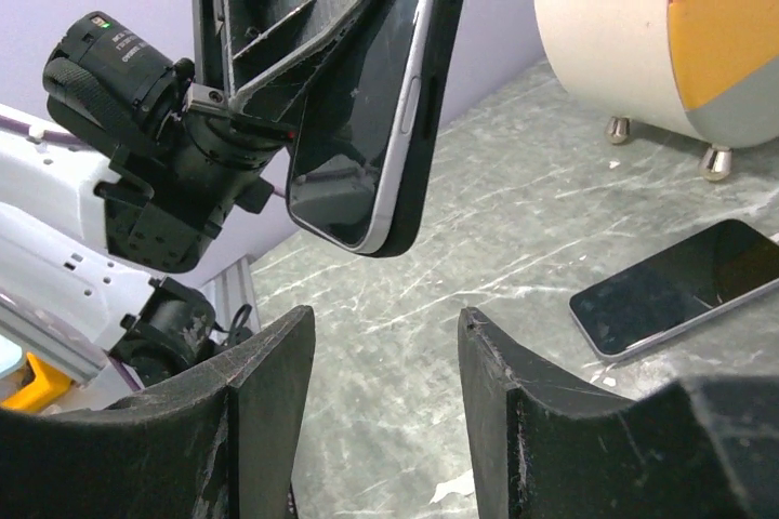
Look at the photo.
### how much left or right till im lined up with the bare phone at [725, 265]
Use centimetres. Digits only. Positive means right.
24.0

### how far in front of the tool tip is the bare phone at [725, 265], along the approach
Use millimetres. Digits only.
134

